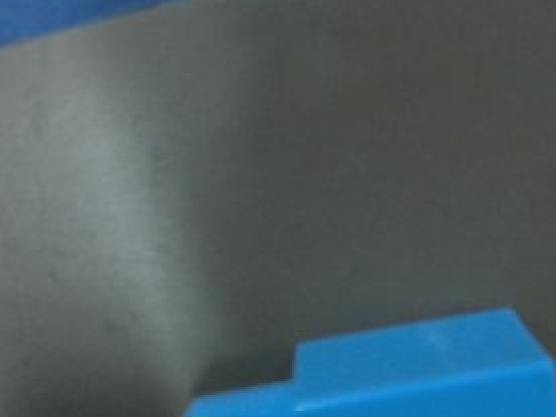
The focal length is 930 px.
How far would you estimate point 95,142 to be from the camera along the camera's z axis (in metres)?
0.155

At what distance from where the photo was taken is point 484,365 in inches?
5.07

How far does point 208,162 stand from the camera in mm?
154

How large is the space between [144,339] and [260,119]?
41mm

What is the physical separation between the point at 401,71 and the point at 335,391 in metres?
0.053

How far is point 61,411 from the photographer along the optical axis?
0.529 feet

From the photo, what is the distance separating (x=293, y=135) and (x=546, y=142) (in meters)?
0.042

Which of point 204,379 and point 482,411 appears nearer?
point 482,411

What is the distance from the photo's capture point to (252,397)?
0.141 metres

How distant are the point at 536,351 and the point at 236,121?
0.060m

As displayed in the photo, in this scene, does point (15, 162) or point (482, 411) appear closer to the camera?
point (482, 411)

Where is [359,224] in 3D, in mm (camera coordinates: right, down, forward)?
(13, 3, 155)

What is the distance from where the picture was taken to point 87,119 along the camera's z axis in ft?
0.506

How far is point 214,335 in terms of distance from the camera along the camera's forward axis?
15.9 centimetres

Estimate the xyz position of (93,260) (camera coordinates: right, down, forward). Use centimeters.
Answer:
(-3.0, 0.9, 15.7)

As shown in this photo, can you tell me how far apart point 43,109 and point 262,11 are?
38mm

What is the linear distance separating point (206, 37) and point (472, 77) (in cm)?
4.3

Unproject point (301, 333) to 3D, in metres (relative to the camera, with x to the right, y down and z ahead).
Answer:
(0.004, 0.021, 0.158)

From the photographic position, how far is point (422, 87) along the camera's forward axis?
0.496 ft

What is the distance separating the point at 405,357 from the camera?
0.139m
